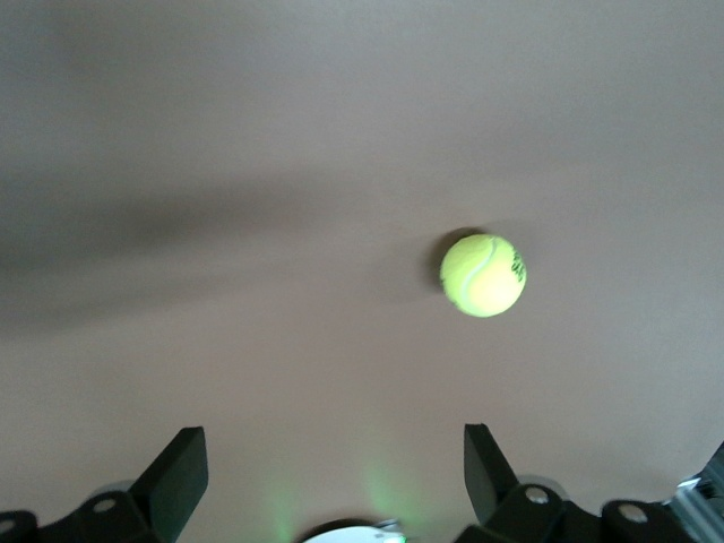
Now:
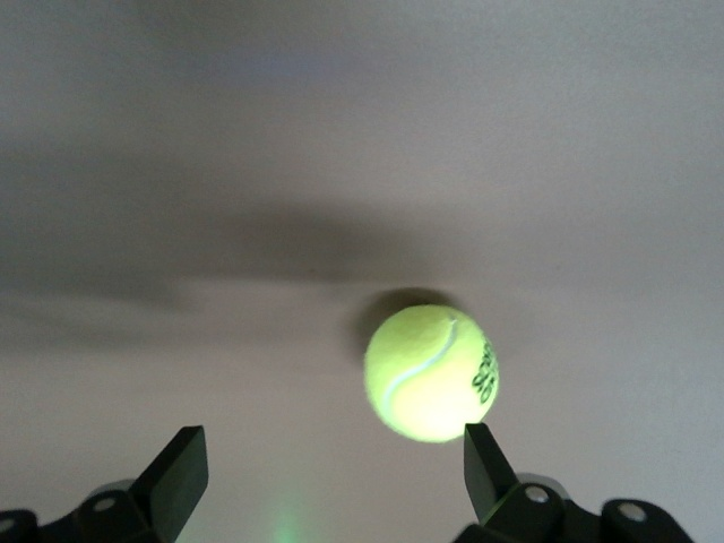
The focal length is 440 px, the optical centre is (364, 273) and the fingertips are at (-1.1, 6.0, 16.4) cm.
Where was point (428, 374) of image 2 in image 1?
[487, 268]
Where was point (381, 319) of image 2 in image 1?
[446, 250]
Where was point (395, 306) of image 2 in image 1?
[452, 240]
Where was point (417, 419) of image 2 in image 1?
[485, 298]
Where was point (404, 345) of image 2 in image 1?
[466, 257]
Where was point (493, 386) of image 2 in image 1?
[524, 271]
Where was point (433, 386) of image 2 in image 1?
[490, 274]
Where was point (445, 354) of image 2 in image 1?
[492, 256]
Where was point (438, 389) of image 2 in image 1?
[493, 276]
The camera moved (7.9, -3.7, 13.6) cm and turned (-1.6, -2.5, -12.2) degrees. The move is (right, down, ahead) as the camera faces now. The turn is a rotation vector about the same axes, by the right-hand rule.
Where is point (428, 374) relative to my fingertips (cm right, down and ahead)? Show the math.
In image 1: (487, 268)
Lens distortion: small
Without the rotation = (487, 268) rotated by (1.6, 2.5, 12.2) degrees = (507, 284)
Parallax in y = 284 − 374 = -90 px
Pixels from centre = 284 − 273 = 11 px
Depth = (focal length × move down − pixels from centre × move ahead) ÷ parallax = (440 × (-3.7) − 11 × 13.6) ÷ (-90) = (-1628 − 149.6) ÷ (-90) = -1777.6 ÷ (-90) = 19.8 cm
Right of the camera = (x − centre x) × depth ÷ focal length = (428 − 364) × 19.8 ÷ 440 = 2.9 cm
Down from the camera = (y − centre y) × depth ÷ focal length = (374 − 273) × 19.8 ÷ 440 = 4.5 cm
From the fingertips = (right, down, depth) − fingertips = (2.9, 4.5, 19.8) − (-1.1, 6.0, 16.4) = (4.0, -1.5, 3.4) cm
Between the fingers? no
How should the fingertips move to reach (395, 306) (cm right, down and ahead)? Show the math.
In image 1: (452, 240)
Lens distortion: small
Without the rotation = (452, 240) rotated by (1.6, 2.5, 12.2) degrees = (479, 249)
Parallax in x = 479 − 395 = 84 px
Pixels from centre = 479 − 364 = 115 px
Depth = (focal length × move right − pixels from centre × move ahead) ÷ parallax = (440 × 7.9 − 115 × 13.6) ÷ 84 = (3476 − 1564) ÷ 84 = 1912 ÷ 84 = 22.8 cm
Right of the camera = (x − centre x) × depth ÷ focal length = (395 − 364) × 22.8 ÷ 440 = 1.6 cm
Down from the camera = (y − centre y) × depth ÷ focal length = (306 − 273) × 22.8 ÷ 440 = 1.7 cm
From the fingertips = (right, down, depth) − fingertips = (1.6, 1.7, 22.8) − (-1.1, 6.0, 16.4) = (2.7, -4.3, 6.4) cm
Between the fingers? no
